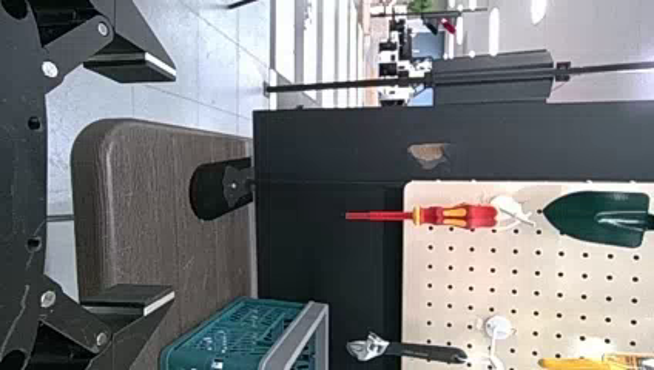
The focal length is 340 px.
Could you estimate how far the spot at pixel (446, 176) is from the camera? 20.5 in
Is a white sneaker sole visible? no
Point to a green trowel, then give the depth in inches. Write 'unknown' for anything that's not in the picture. (602, 219), 14.7 in
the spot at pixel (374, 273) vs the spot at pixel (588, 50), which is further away the spot at pixel (588, 50)
